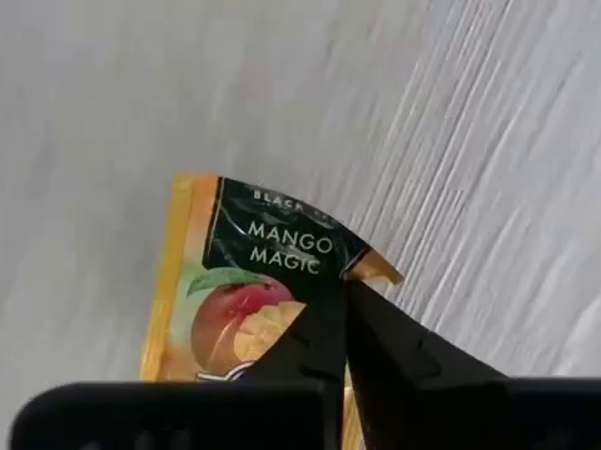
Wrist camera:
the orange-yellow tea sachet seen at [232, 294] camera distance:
11.0 cm
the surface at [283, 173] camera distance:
13.2 cm
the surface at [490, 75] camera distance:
12.2 cm
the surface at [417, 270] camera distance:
13.0 cm
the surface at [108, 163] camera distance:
13.9 cm
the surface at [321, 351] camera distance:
6.6 cm
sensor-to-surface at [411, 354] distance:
6.4 cm
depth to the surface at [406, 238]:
12.9 cm
